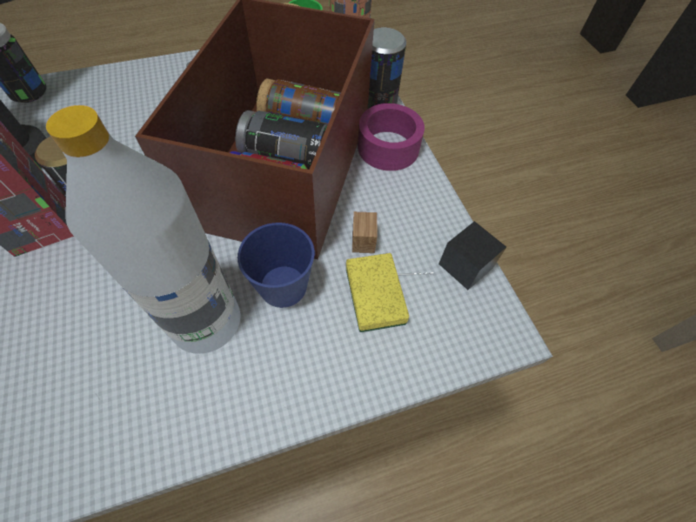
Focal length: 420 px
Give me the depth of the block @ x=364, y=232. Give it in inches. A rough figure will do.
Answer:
22
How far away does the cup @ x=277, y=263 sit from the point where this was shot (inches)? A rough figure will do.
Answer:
22
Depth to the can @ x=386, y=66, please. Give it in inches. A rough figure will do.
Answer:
25
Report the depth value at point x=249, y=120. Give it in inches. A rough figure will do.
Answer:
24
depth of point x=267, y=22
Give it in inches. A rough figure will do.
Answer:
24
